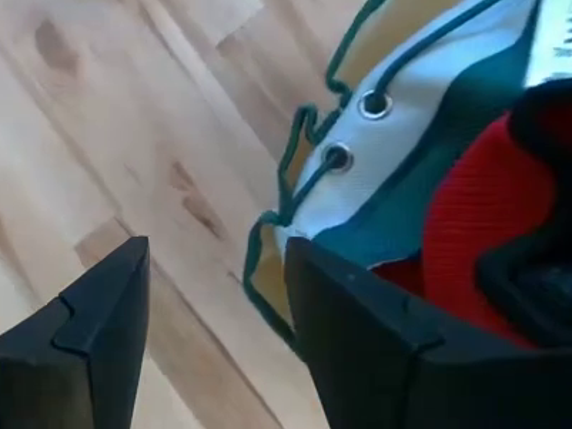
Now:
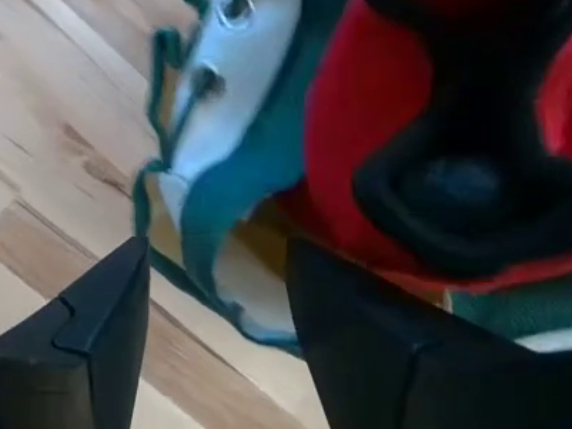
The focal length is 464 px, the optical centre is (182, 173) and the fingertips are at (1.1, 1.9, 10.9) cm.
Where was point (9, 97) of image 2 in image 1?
[133, 128]
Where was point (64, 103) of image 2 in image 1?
[179, 142]
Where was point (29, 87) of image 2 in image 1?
[152, 122]
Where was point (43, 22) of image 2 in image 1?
[177, 69]
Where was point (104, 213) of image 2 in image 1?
[191, 246]
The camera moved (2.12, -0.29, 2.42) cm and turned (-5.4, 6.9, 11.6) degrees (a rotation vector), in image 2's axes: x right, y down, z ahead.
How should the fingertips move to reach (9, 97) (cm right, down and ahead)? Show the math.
Same point in image 1: (133, 128)
Lens distortion: small
Without the rotation = (133, 128) rotated by (5.4, -6.9, -11.6) degrees = (62, 99)
Parallax in x = 62 - 9 = 53 px
Pixels from centre = 62 - 182 = -120 px
Depth = (focal length × move right - pixels from centre × move ahead) / parallax = (464 × 2.12 - (-120) × 2.42) / 53 = (983.68 - (-290.4)) / 53 = 1274.08 / 53 = 24.0 cm
Right of the camera = (x - centre x) × depth / focal length = (9 - 182) × 24.0 / 464 = -8.9 cm
Down from the camera = (y - centre y) × depth / focal length = (97 - 173) × 24.0 / 464 = -3.9 cm
Offset = (right, down, depth) - fingertips = (-8.9, -3.9, 24.0) - (1.1, 1.9, 10.9) = (-10.0, -5.8, 13.1) cm
Is that point where the fingertips would close? no
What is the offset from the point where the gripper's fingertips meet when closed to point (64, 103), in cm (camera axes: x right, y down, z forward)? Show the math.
Same point in image 1: (179, 142)
Lens distortion: small
Without the rotation = (179, 142) rotated by (5.4, -6.9, -11.6) degrees = (112, 104)
Parallax in x = 112 - 64 = 48 px
Pixels from centre = 112 - 182 = -70 px
Depth = (focal length × move right - pixels from centre × move ahead) / parallax = (464 × 2.12 - (-70) × 2.42) / 48 = (983.68 - (-169.4)) / 48 = 1153.08 / 48 = 24.0 cm
Right of the camera = (x - centre x) × depth / focal length = (64 - 182) × 24.0 / 464 = -6.1 cm
Down from the camera = (y - centre y) × depth / focal length = (103 - 173) × 24.0 / 464 = -3.6 cm
Offset = (right, down, depth) - fingertips = (-6.1, -3.6, 24.0) - (1.1, 1.9, 10.9) = (-7.2, -5.5, 13.1) cm
Is that point where the fingertips would close? no
